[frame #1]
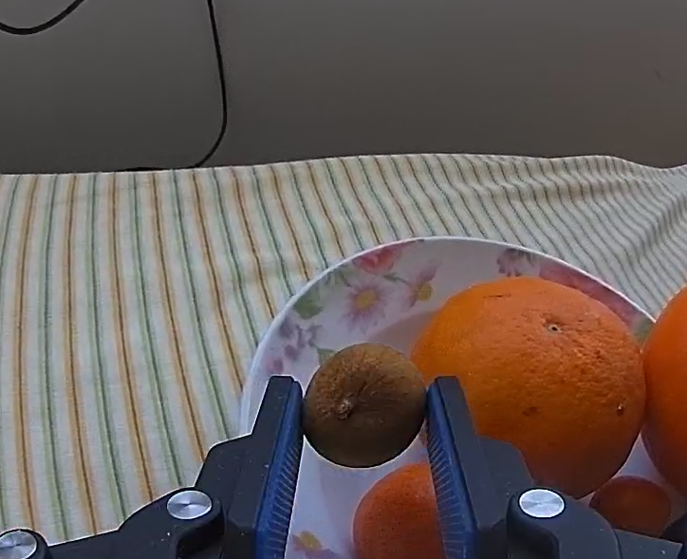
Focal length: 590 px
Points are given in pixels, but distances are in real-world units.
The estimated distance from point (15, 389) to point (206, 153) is 13.6 inches.
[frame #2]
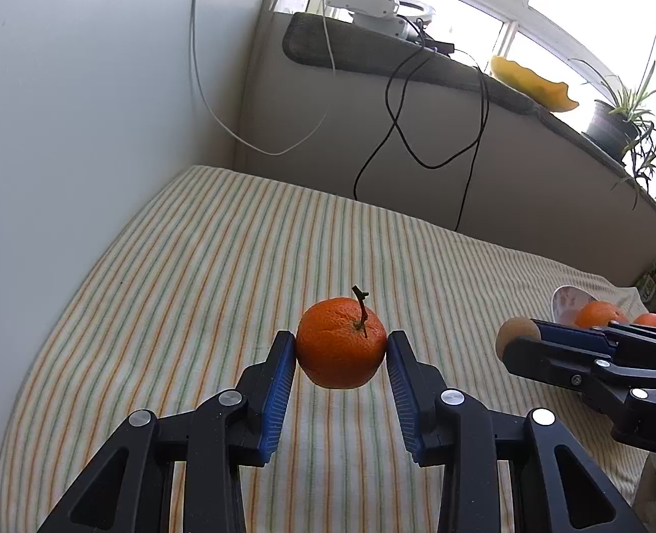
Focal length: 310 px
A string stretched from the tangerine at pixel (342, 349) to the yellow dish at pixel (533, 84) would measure 21.9 inches.
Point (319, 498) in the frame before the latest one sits 5.9 inches from the camera.
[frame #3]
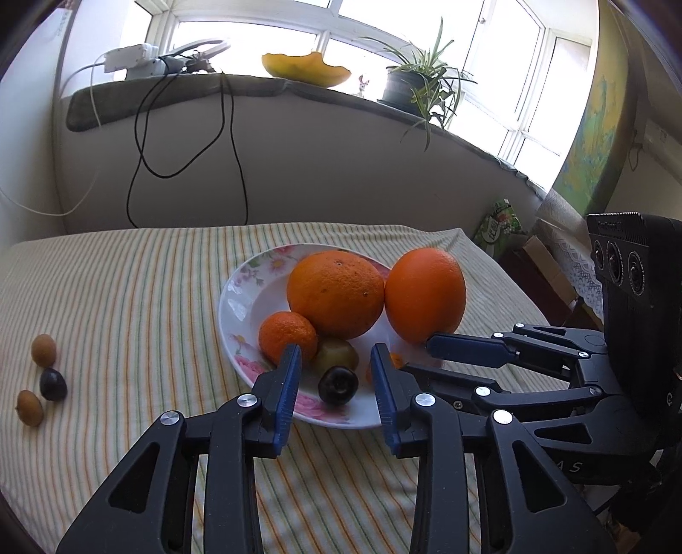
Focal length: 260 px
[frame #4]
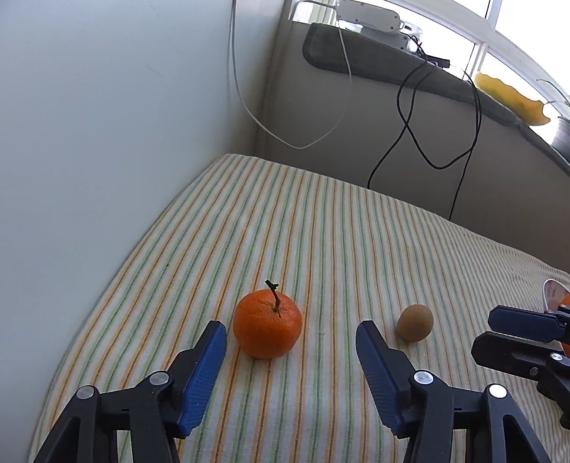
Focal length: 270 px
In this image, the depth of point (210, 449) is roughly 3.5 inches.
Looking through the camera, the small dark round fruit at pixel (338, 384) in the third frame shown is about 5.5 inches away.
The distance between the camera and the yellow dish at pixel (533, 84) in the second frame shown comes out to 14.8 inches.
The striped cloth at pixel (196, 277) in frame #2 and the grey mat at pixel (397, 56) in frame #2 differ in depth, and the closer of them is the striped cloth.
